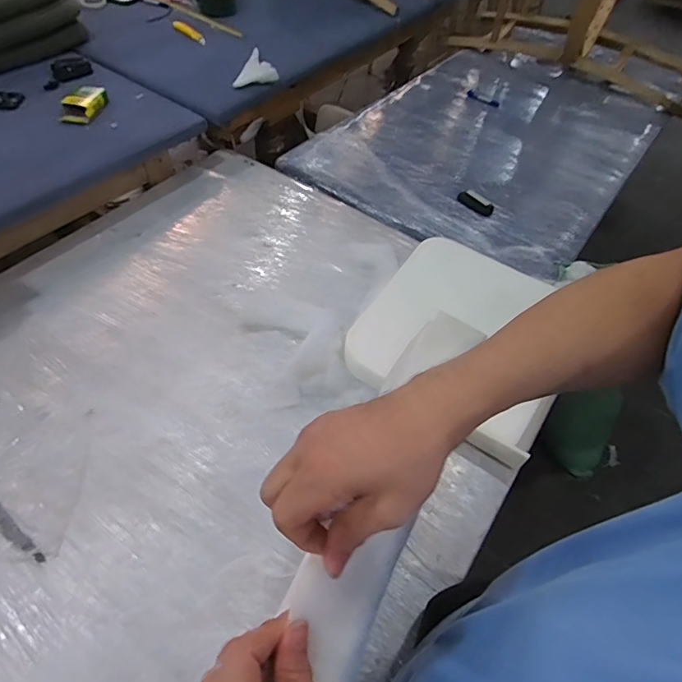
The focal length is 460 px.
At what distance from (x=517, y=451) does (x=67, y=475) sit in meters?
0.807

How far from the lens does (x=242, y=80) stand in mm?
1427

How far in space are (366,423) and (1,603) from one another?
28.81 inches

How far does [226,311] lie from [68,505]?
1.589ft

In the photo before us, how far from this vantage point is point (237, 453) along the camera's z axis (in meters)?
0.875

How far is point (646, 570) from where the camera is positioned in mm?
229

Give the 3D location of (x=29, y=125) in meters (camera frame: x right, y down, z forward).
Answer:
(-0.814, -0.564, 1.224)

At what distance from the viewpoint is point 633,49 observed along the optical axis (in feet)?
6.759

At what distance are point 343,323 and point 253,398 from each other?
0.858 ft

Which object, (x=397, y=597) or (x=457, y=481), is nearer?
(x=397, y=597)

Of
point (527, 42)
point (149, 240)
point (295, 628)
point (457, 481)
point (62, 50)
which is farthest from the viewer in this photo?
point (527, 42)

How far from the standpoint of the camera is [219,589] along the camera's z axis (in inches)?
28.63

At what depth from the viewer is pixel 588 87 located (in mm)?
1917

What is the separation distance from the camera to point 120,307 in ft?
3.435

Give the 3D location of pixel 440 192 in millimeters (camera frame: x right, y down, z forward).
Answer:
(295, -441, 1393)

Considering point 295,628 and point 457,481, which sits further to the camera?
point 457,481

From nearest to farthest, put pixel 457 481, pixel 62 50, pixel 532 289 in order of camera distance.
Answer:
pixel 457 481 → pixel 532 289 → pixel 62 50

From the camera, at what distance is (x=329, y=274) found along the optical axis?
3.782ft

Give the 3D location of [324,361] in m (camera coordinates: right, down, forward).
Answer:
(-0.033, 0.045, 0.972)

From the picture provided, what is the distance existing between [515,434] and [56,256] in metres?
1.108

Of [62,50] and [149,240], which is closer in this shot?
[149,240]

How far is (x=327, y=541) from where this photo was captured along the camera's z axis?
307mm

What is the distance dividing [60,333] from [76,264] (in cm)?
20.0
